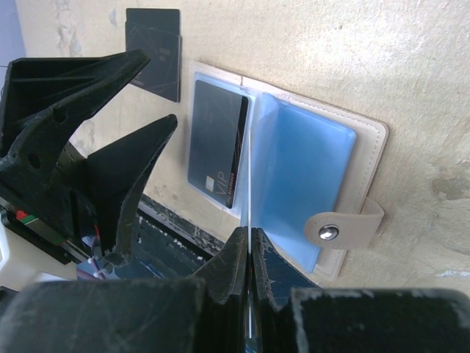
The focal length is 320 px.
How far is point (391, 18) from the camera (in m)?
0.145
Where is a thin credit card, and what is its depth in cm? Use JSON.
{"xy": [156, 79], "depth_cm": 28.3}
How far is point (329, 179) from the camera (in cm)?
18.2
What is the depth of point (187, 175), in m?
0.271
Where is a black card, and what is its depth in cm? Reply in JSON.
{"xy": [219, 106], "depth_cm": 22.4}
